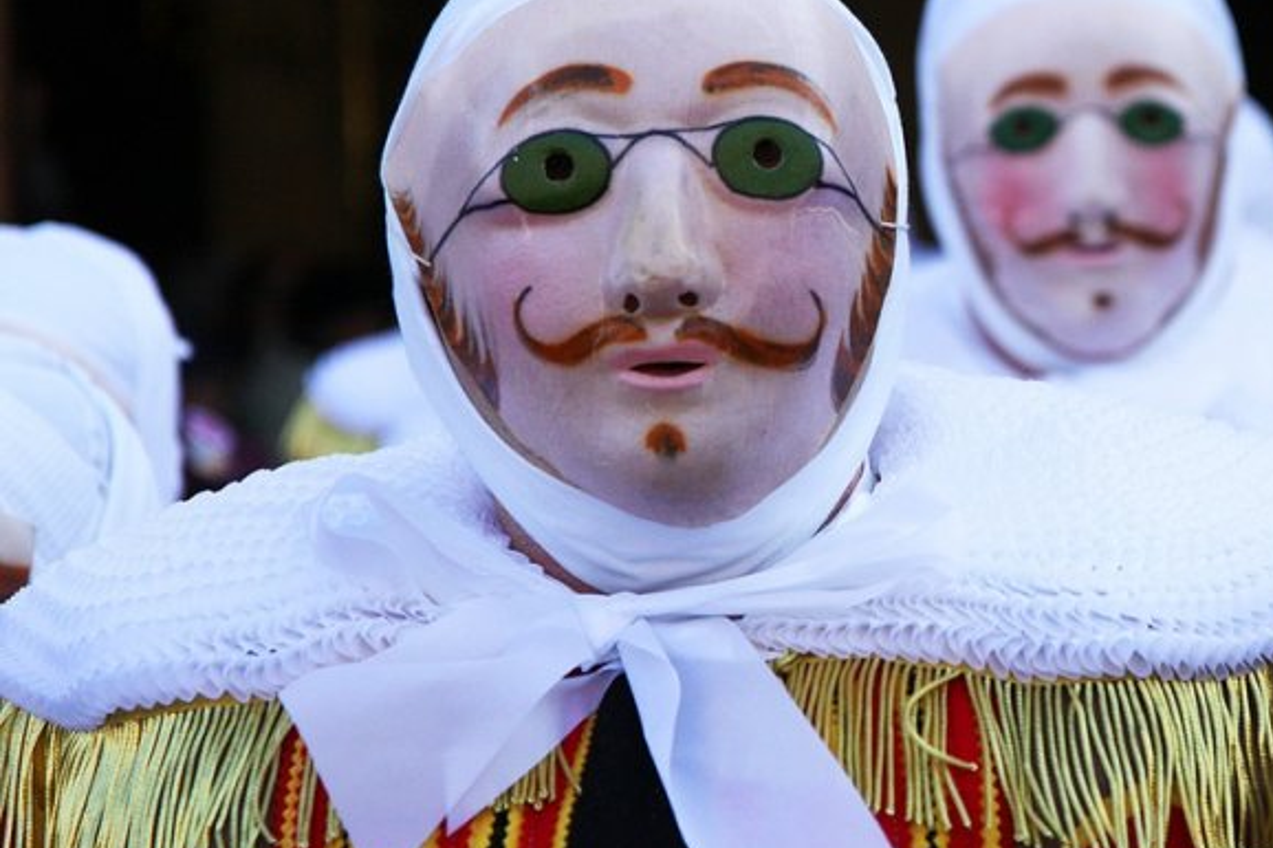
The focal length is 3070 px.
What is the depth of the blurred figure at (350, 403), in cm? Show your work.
Edge pixels: (281, 447), (428, 402)
Real size ~ 25.9 cm
Size in pixels = sqrt((428 - 281)**2 + (447 - 402)**2) = 154 px
Distance = focal length * real size / size in pixels = 3070 * 25.9 / 154 = 516.3 cm
